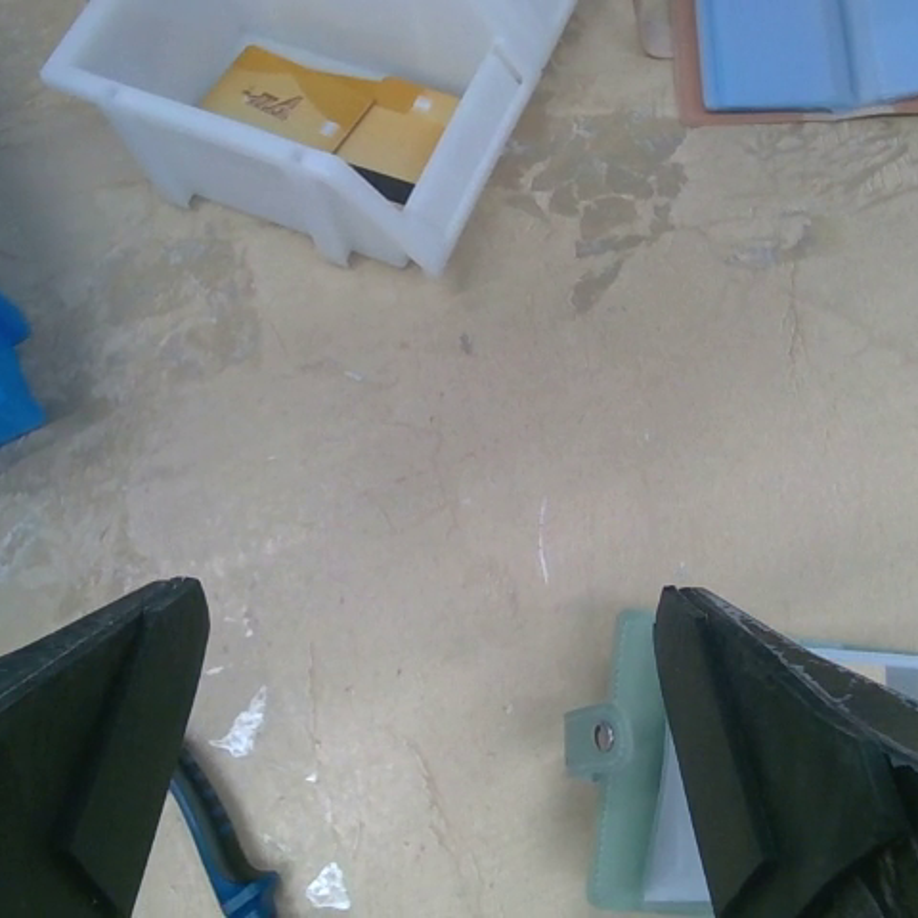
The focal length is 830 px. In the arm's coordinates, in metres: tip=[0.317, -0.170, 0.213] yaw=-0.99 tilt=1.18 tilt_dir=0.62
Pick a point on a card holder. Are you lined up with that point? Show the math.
Card holder: pixel (618, 769)
Spot straight below the gripper: (492, 685)
Gap right in the picture: about 0.046 m
Gap up in the picture: about -0.032 m
Picture right, in the arm's axes = (cos(yaw), sin(yaw)) = (cos(-0.99), sin(-0.99)) = (0.549, -0.836)
Picture up, in the arm's axes = (-sin(yaw), cos(yaw)) = (0.836, 0.549)
Move = gap right * picture right + gap up * picture up = 0.046 * (0.549, -0.836) + (-0.032) * (0.836, 0.549) = (-0.001, -0.056) m
Target = tip + move = (0.317, -0.170) + (-0.001, -0.056) = (0.316, -0.226) m
Length of the move = sqrt((-0.001)^2 + (-0.056)^2) = 0.056 m
Lined up (within 0.02 m)? 0.056 >= 0.02, so no
